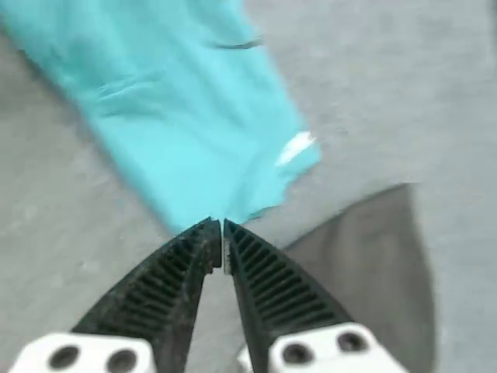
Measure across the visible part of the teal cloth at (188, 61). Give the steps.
Physical size ~ 14.3 cm
Edges: (95, 137), (244, 17)
Apparent size = sqrt((244 - 95)**2 + (137 - 17)**2) = 191 px
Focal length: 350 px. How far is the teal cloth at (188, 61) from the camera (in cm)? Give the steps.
Depth = focal length * physical size / apparent size = 350 * 14.3 / 191 = 26.2 cm
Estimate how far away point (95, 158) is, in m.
0.247
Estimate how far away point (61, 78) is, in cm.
23.1
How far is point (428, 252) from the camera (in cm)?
37.4
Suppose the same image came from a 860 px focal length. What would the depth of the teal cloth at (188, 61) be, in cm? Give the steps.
Depth = focal length * physical size / apparent size = 860 * 14.3 / 191 = 64.4 cm
